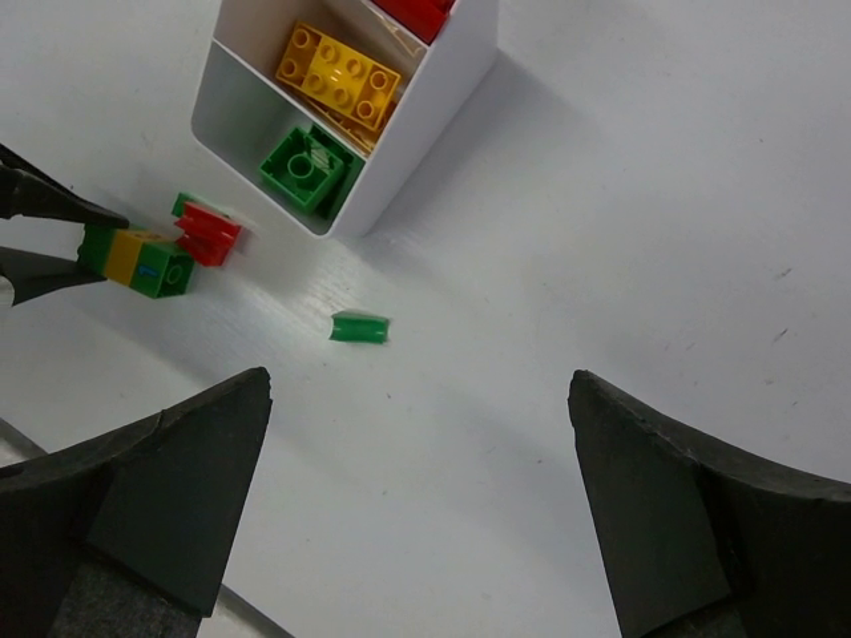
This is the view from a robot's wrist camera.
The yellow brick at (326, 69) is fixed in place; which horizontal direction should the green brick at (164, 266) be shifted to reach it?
right
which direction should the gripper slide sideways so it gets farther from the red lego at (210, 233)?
right
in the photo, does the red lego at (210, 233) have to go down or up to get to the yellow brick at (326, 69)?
up
